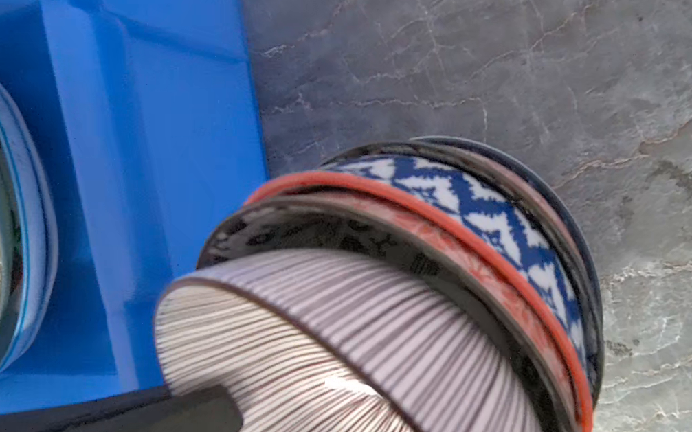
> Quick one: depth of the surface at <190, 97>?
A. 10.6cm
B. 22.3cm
B
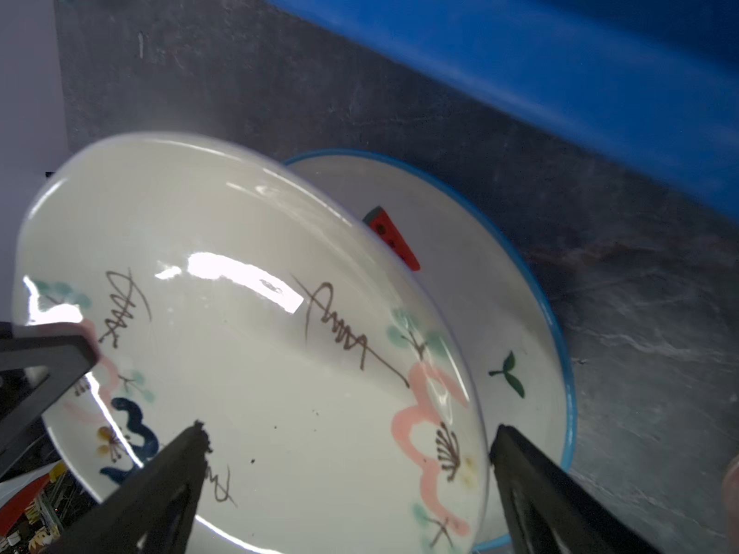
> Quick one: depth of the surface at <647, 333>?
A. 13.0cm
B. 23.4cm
A
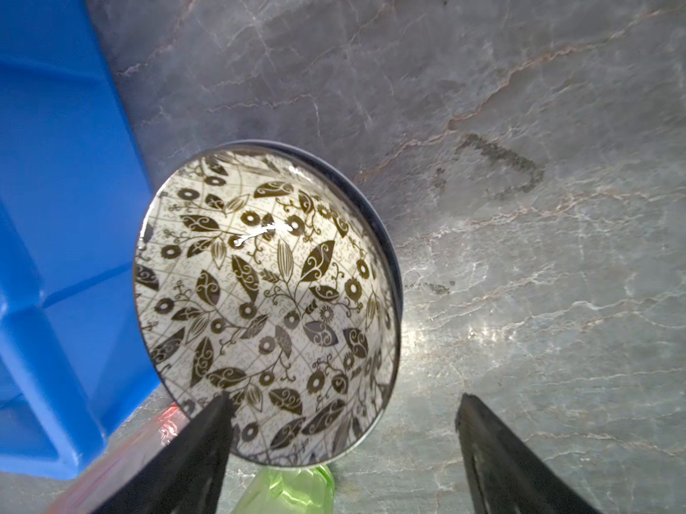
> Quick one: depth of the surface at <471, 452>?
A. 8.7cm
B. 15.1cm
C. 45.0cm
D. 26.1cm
A
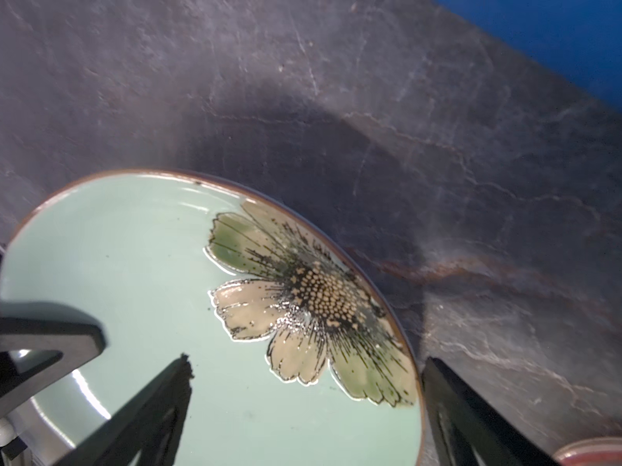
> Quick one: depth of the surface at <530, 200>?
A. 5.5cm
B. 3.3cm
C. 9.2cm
C
